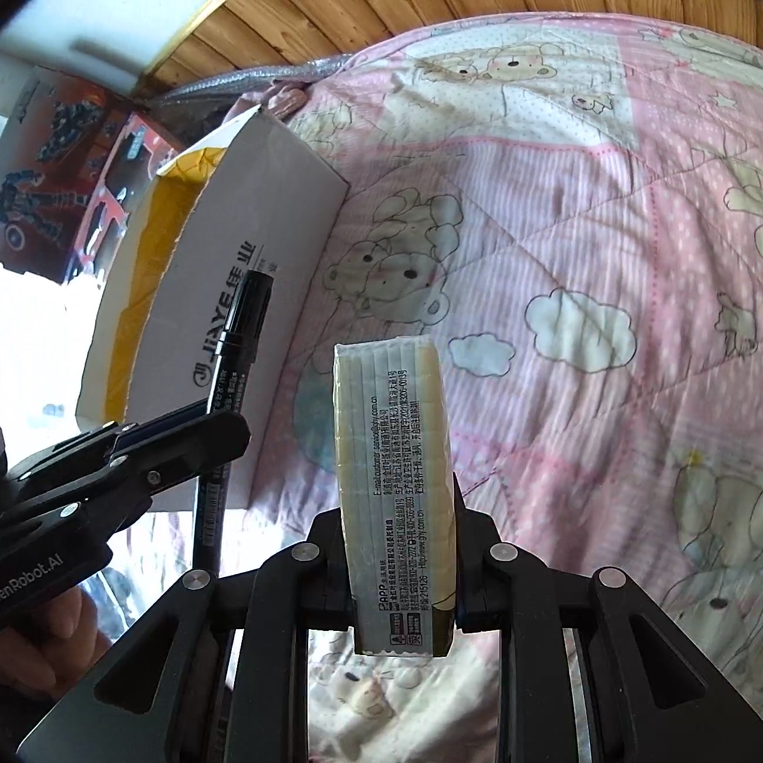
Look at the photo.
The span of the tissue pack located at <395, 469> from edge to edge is 0.025 m.
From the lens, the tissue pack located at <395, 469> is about 0.074 m away.
